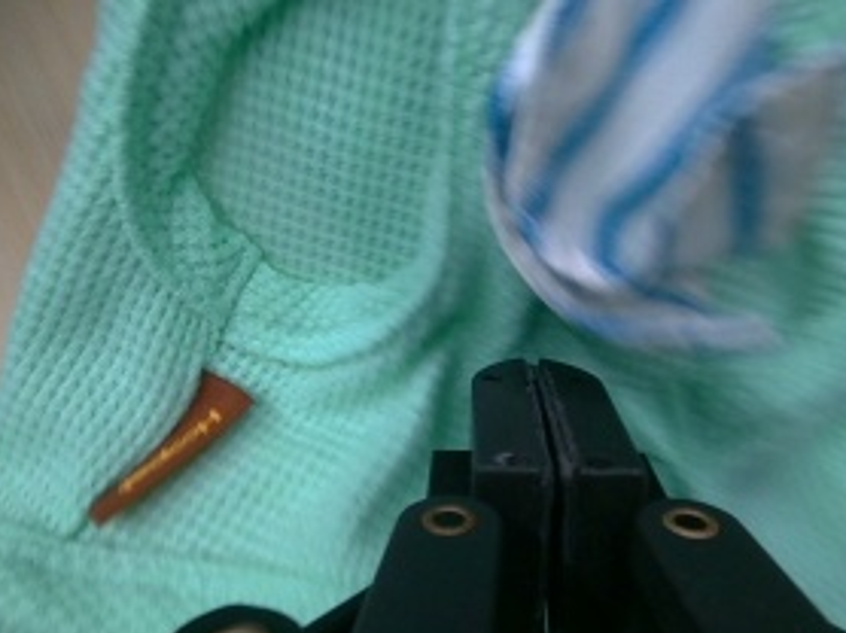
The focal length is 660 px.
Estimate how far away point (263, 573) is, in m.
0.09
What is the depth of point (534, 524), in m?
0.07
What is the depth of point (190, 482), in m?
0.10
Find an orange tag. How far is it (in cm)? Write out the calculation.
Pixel: (168, 448)
Opposite edges: (95, 521), (233, 384)
Size in pixels = √((233 - 95)² + (521 - 384)²) = 194 px
Real size ≈ 2.8 cm
Distance = focal length × real size / size in pixels = 660 × 2.8 / 194 = 9.5 cm
